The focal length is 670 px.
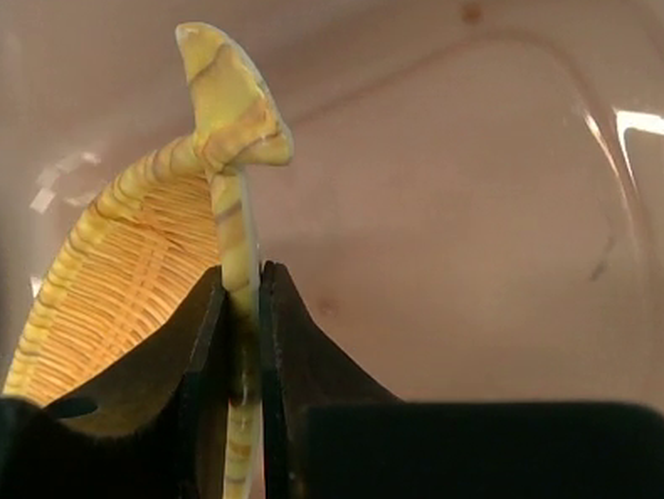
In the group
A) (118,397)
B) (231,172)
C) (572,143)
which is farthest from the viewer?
(572,143)

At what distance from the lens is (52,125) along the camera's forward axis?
0.38m

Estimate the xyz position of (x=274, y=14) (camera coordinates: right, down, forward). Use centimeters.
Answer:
(-2.7, -11.2, 30.8)

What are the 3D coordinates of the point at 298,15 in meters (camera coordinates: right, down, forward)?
(-0.016, -0.109, 0.303)

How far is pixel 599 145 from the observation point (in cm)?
25.6

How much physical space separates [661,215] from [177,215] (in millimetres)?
178

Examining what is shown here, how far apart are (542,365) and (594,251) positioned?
4.8cm

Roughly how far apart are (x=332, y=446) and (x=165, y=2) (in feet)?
1.13

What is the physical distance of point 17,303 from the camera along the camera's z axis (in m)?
0.39

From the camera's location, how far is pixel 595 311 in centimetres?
26.0

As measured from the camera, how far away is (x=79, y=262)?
19.1 centimetres

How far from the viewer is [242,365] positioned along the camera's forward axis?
130 mm

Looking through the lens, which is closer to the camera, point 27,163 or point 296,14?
point 296,14

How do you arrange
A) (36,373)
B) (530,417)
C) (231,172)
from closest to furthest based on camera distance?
1. (530,417)
2. (231,172)
3. (36,373)

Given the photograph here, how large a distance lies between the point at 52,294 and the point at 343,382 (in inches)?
5.77

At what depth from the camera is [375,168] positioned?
29.4 centimetres

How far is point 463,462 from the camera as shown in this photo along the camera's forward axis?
0.03 m

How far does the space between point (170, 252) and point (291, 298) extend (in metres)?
0.07

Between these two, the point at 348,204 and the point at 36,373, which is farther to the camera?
the point at 348,204

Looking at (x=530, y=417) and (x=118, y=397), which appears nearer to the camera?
(x=530, y=417)

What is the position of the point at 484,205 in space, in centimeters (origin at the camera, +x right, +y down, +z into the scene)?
(6.1, -1.8, 27.5)

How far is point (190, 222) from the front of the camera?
0.17 meters
